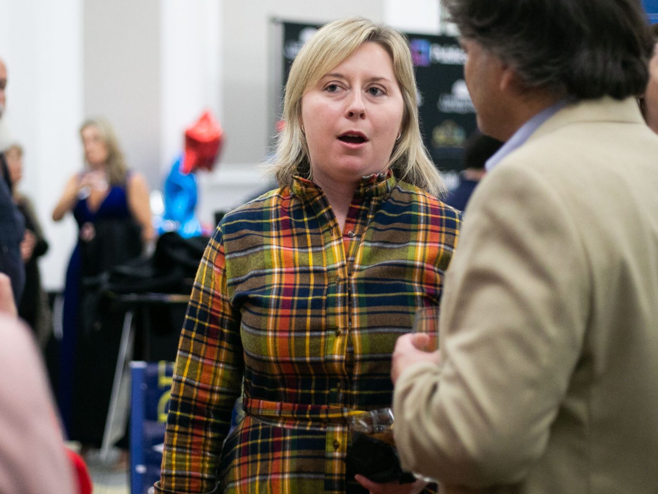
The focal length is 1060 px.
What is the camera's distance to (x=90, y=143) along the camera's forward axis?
6912 millimetres

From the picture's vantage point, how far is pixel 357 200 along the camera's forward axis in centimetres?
194

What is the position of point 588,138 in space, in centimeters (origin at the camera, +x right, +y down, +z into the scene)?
(33, -14, 137)

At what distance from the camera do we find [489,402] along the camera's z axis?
4.12 ft

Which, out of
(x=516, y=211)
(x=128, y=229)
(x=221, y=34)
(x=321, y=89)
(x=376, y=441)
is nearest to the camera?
(x=516, y=211)

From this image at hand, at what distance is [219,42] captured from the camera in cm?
883

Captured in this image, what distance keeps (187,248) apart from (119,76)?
389 centimetres

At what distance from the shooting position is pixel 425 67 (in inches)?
355

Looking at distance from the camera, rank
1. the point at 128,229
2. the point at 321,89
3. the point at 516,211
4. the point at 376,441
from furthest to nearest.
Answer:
the point at 128,229 > the point at 321,89 > the point at 376,441 > the point at 516,211

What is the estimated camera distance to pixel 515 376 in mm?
1252

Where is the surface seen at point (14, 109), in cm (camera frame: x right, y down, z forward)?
(-241, -106, 791)

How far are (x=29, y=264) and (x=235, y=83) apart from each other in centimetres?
402

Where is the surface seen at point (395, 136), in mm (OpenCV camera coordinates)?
(127, -211, 2020)

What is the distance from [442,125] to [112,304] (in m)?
5.12

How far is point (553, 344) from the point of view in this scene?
1.26 metres

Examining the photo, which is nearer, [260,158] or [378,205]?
[378,205]

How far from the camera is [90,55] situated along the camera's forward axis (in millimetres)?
8036

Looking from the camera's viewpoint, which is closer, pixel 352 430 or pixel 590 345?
pixel 590 345

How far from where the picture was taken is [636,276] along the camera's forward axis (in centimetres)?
132

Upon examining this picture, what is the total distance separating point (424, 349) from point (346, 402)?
361 millimetres

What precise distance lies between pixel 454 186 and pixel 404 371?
786cm

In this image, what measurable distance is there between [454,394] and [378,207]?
0.70 metres
